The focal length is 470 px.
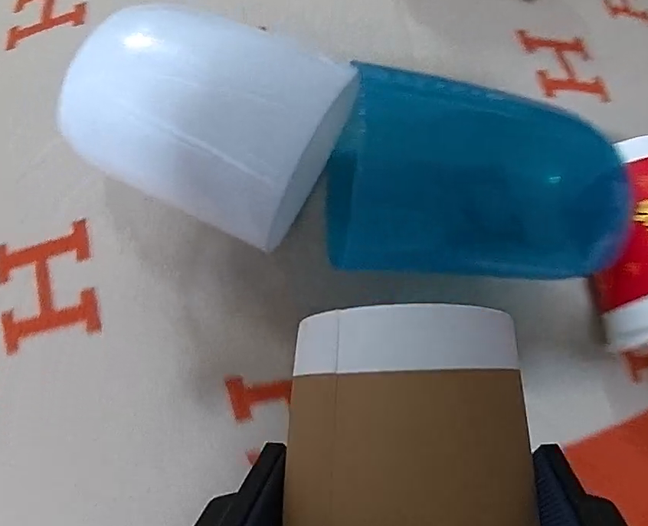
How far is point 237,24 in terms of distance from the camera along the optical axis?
138 mm

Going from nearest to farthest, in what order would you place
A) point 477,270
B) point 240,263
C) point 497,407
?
point 497,407 < point 477,270 < point 240,263

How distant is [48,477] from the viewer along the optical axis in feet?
0.481

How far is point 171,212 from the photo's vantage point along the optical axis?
174mm

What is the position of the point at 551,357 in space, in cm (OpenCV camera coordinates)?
(9.5, 3.8, 17.9)

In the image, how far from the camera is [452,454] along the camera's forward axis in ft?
0.265

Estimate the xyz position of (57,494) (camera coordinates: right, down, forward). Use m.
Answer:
(-0.108, 0.082, 0.146)

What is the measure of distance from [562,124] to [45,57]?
0.734 feet

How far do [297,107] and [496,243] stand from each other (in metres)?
0.073

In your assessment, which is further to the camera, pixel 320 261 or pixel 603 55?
pixel 603 55

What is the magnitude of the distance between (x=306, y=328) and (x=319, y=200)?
0.090 metres

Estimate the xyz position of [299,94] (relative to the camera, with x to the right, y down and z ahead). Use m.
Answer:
(-0.008, -0.047, 0.125)

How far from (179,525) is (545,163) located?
0.178m

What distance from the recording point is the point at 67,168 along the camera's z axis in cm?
17.2

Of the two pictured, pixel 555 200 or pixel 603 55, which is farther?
pixel 603 55

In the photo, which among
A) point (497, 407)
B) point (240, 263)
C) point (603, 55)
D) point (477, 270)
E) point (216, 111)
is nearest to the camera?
point (497, 407)

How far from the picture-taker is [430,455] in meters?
0.080

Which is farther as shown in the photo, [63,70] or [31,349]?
[63,70]

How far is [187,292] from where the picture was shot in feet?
0.551

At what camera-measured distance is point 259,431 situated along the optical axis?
16.0 centimetres

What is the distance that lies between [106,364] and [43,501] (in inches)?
2.48

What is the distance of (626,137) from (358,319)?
209mm

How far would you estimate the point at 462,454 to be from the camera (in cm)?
8.1
